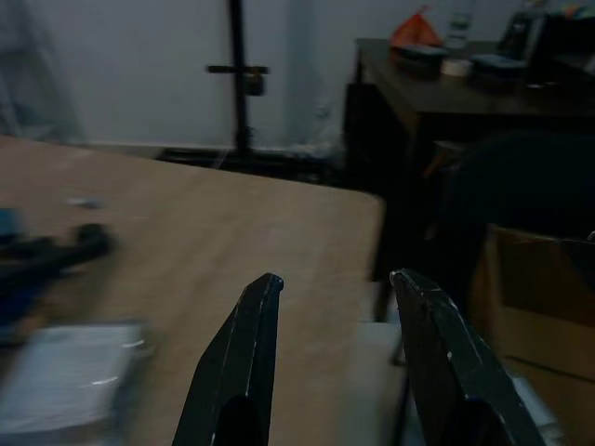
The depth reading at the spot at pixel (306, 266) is 379 mm.
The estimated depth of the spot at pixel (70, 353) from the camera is 272 mm.
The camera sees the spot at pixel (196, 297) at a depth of 346 mm.
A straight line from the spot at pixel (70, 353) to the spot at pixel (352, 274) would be 238 mm long.
